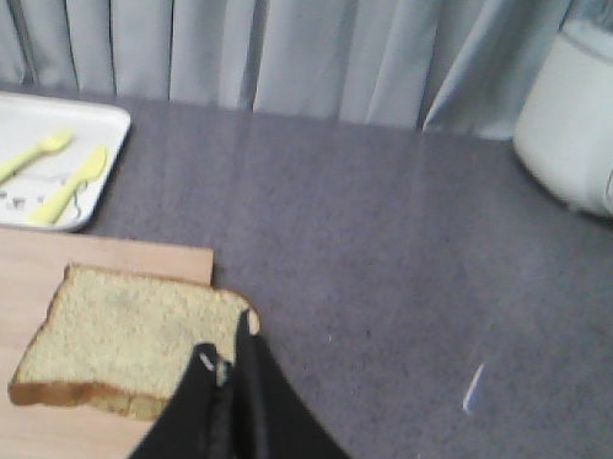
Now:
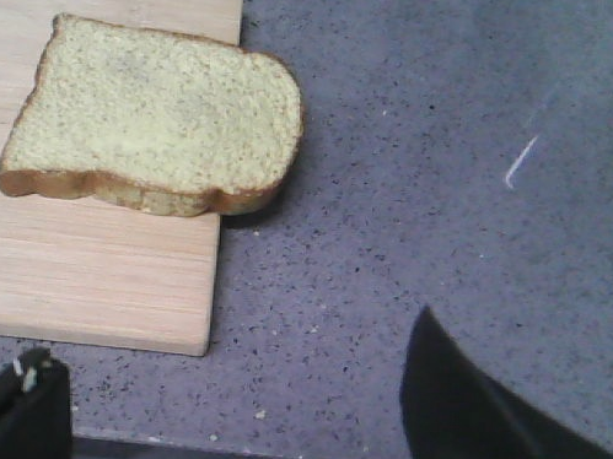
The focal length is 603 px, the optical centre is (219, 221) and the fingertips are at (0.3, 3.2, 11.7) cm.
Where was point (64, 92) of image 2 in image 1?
[70, 321]
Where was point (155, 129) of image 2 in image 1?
[142, 348]
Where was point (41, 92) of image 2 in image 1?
[52, 321]
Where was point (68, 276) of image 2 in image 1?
out of view
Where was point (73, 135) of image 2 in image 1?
[75, 354]
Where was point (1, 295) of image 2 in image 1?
out of view
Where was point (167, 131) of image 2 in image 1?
[152, 350]
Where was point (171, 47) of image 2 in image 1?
[157, 287]
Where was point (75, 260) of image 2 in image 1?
out of view
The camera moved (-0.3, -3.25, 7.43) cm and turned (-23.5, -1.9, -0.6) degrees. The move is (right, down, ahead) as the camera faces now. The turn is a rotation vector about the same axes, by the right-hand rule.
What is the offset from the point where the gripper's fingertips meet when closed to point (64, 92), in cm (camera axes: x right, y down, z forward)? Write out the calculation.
Match in image 1: (70, 321)
Lens distortion: small
Without the rotation = (70, 321) rotated by (23.5, 1.9, 0.6) degrees = (89, 68)
Parallax in x = 89 - 64 = 25 px
Pixels from centre = 89 - 219 = -130 px
Depth = (focal length * move right - pixels from centre * move ahead) / parallax = (603 * (-0.3) - (-130) * 7.43) / 25 = (-180.9 - (-965.9)) / 25 = 785 / 25 = 31.4 cm
Right of the camera = (x - centre x) * depth / focal length = (64 - 219) * 31.4 / 603 = -8.1 cm
Down from the camera = (y - centre y) * depth / focal length = (92 - 221) * 31.4 / 603 = -6.7 cm
Offset = (right, down, depth) - fingertips = (-8.1, -6.7, 31.4) - (0.3, 3.2, 11.7) = (-8.4, -9.9, 19.7) cm
Would the fingertips close on that exact spot? no
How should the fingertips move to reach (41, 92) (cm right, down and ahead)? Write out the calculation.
Match in image 1: (52, 321)
Lens distortion: small
Without the rotation = (52, 321) rotated by (23.5, 1.9, 0.6) degrees = (71, 68)
Parallax in x = 71 - 41 = 30 px
Pixels from centre = 71 - 219 = -148 px
Depth = (focal length * move right - pixels from centre * move ahead) / parallax = (603 * (-0.3) - (-148) * 7.43) / 30 = (-180.9 - (-1099.64)) / 30 = 918.74 / 30 = 30.6 cm
Right of the camera = (x - centre x) * depth / focal length = (41 - 219) * 30.6 / 603 = -9.0 cm
Down from the camera = (y - centre y) * depth / focal length = (92 - 221) * 30.6 / 603 = -6.5 cm
Offset = (right, down, depth) - fingertips = (-9.0, -6.5, 30.6) - (0.3, 3.2, 11.7) = (-9.3, -9.7, 18.9) cm
Would the fingertips close on that exact spot? no
